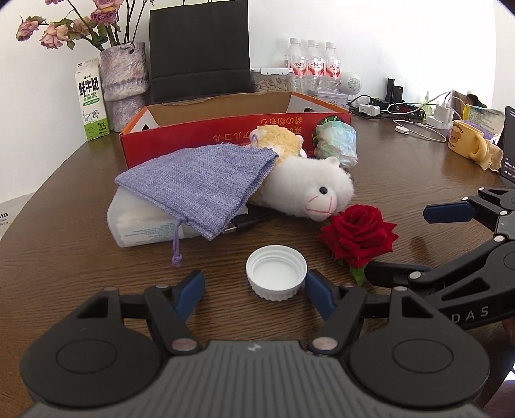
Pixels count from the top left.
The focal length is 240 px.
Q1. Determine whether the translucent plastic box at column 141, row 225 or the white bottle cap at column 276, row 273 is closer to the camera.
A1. The white bottle cap is closer to the camera.

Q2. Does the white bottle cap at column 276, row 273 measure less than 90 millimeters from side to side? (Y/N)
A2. Y.

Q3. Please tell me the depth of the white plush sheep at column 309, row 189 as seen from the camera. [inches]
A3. The camera is 7.7 inches from the white plush sheep at column 309, row 189.

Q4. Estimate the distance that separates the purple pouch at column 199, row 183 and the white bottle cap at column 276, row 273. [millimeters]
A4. The distance is about 91 millimeters.

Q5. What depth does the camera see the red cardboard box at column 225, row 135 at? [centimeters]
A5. Roughly 29.4 centimeters from the viewpoint.

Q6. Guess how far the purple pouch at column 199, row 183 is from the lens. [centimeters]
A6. The depth is 18.5 centimeters.

